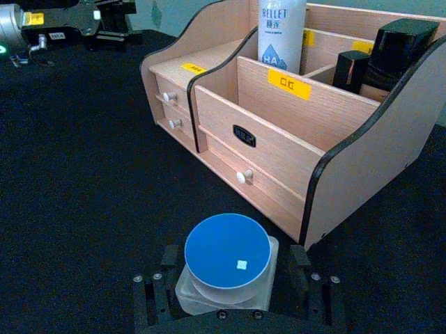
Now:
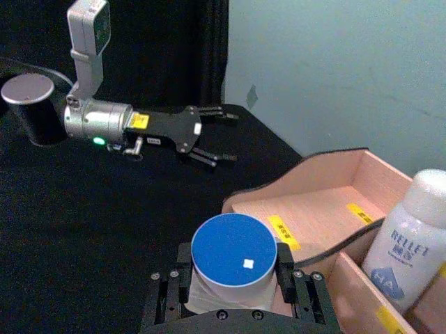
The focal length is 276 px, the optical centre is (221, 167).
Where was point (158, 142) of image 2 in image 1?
[62, 36]
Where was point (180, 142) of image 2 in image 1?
[84, 29]
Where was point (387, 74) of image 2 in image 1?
out of view
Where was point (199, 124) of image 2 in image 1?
[98, 11]
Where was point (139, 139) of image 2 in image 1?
[41, 36]
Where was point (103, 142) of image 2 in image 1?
[4, 49]
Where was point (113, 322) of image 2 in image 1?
[74, 186]
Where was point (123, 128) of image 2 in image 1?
[19, 27]
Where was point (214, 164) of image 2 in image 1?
[122, 39]
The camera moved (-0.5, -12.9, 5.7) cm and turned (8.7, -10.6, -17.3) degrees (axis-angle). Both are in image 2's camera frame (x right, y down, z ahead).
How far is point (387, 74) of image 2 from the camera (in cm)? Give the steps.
Same point in image 1: out of view, so can't triangulate
Depth by eye ≈ 39.6 cm
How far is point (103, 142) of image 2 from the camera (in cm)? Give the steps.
Same point in image 1: (4, 49)
Lens distortion: small
Without the rotation = (4, 49) rotated by (-8.7, 10.6, 17.3) degrees = (117, 62)
Parallax in y = 62 - 142 = -80 px
Pixels from centre = 62 - 167 = -105 px
Depth = (focal length × move down - pixels from centre × move ahead) / parallax = (276 × (-12.9) - (-105) × 5.7) / (-80) = (-3560.4 - (-598.5)) / (-80) = -2961.9 / (-80) = 37.0 cm
